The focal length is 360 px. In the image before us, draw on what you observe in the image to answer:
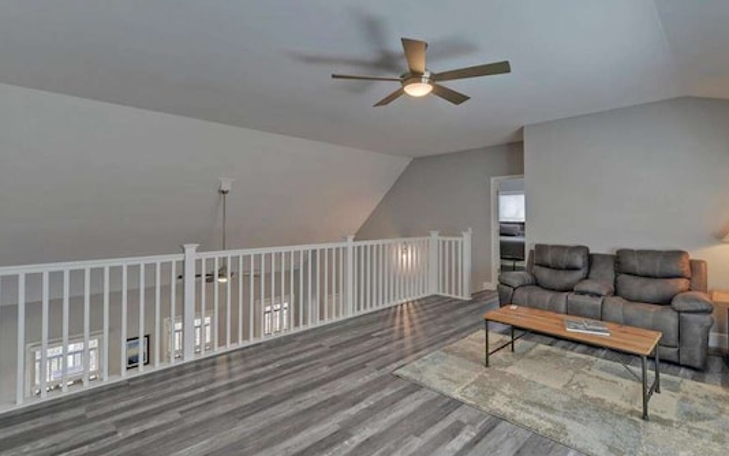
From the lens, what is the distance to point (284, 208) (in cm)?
633

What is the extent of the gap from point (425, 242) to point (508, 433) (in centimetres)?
374

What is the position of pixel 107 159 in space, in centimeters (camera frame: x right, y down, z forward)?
(-283, -77, 400)

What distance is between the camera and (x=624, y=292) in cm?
385

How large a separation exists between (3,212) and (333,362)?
3.99 metres

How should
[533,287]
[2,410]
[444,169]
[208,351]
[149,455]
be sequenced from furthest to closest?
1. [444,169]
2. [533,287]
3. [208,351]
4. [2,410]
5. [149,455]

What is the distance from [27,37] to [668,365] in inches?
223

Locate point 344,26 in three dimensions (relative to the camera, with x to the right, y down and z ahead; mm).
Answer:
(-126, -1320, 2310)

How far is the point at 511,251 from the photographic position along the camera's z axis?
689 cm

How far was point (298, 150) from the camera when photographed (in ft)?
17.4

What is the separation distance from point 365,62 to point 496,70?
1.06m

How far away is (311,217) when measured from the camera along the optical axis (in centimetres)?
700

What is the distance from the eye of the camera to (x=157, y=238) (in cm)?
551

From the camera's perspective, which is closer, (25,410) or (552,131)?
(25,410)

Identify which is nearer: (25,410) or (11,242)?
(25,410)

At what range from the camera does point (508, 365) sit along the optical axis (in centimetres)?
327

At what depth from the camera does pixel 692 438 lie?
2187 millimetres

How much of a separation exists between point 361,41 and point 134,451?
116 inches

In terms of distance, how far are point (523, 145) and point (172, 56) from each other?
4702 mm

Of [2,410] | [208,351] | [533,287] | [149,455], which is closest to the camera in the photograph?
[149,455]

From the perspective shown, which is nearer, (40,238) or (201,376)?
(201,376)

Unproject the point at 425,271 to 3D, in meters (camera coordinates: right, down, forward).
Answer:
(1.01, 0.70, 5.94)

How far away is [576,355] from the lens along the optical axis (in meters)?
3.47
